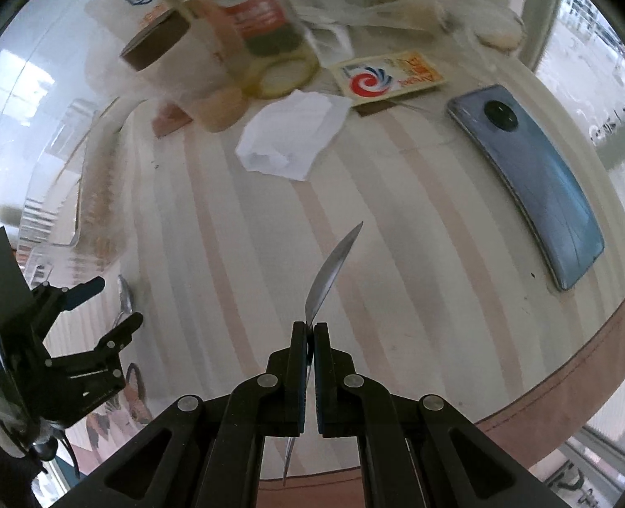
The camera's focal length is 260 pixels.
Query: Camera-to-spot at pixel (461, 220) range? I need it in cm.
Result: 15.2
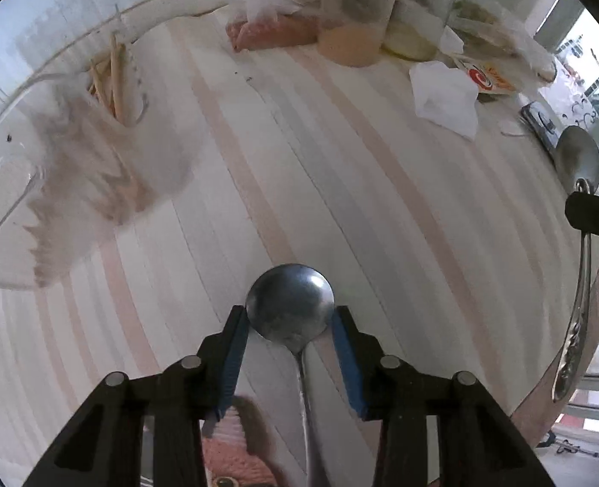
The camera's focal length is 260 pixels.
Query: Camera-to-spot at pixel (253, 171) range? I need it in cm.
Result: 18.1
